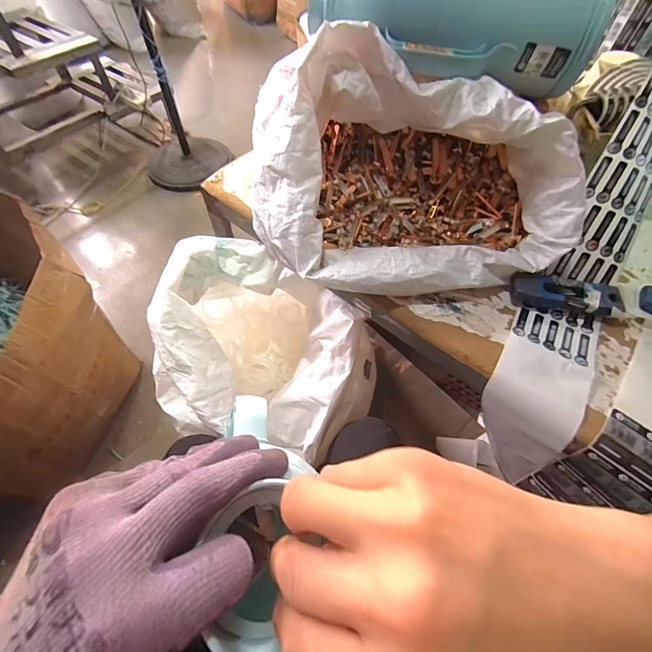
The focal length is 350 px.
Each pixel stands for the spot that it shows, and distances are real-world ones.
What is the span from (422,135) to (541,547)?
55.0 cm

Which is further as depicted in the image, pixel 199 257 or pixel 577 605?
pixel 199 257

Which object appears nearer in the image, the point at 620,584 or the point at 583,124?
the point at 620,584

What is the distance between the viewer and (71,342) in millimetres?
709

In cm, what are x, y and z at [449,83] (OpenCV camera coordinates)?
(14.7, -28.9, 41.8)

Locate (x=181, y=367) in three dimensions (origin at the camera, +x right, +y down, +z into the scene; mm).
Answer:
(-210, 60, 510)

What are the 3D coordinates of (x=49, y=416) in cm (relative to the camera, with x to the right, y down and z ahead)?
(-54.5, 17.8, 69.1)

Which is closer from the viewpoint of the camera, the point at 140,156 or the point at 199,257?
the point at 199,257

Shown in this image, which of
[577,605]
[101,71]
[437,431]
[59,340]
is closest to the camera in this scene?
[577,605]

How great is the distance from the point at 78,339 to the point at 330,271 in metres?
0.619

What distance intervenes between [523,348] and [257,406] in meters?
0.332

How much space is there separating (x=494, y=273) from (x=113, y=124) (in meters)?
1.960

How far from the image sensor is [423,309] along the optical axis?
463 mm

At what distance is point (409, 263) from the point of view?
437 mm

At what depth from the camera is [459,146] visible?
1.674 ft

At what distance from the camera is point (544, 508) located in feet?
0.424

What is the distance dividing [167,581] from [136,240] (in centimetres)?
163.4

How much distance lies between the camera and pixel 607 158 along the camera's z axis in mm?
456

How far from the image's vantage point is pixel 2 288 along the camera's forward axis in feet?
3.087

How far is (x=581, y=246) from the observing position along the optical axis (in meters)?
0.475

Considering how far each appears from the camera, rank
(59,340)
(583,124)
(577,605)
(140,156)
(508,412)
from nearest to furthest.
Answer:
(577,605)
(508,412)
(583,124)
(59,340)
(140,156)

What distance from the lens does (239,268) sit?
0.592 meters

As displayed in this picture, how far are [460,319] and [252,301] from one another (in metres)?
0.390
